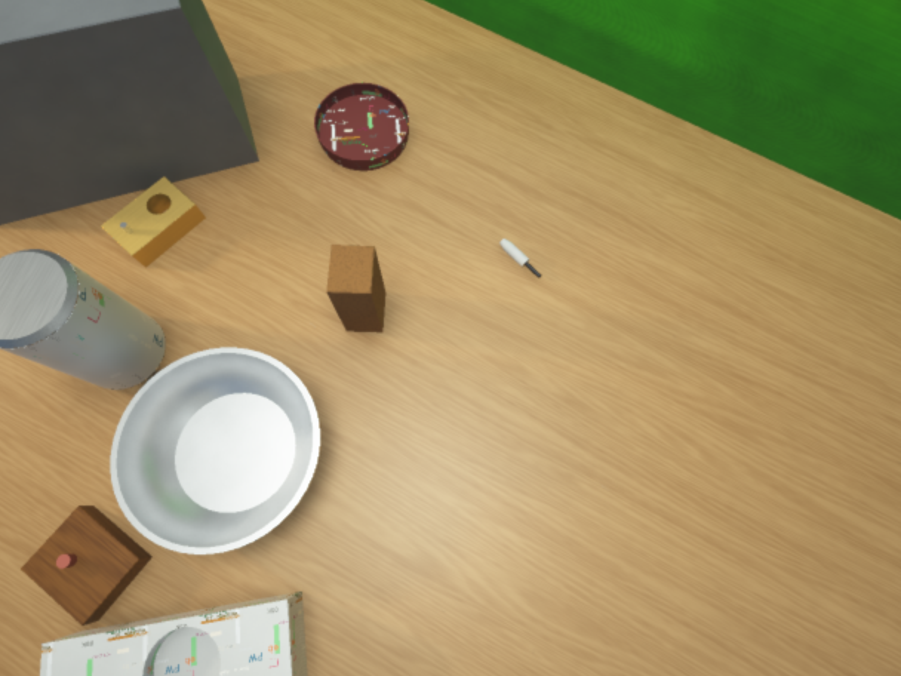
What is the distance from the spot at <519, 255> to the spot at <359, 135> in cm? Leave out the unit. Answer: 19.5
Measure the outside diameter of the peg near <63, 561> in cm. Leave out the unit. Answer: 0.9
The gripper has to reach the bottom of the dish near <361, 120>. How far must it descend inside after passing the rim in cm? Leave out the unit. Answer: 1.4
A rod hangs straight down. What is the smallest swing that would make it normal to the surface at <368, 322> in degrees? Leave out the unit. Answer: 90
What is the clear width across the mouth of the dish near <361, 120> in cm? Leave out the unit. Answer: 8.6
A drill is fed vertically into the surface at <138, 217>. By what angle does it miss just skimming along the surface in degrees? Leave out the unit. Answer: 90
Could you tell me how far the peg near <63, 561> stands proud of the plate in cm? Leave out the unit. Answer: 0.8
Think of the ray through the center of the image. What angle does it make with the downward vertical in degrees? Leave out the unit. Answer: 18
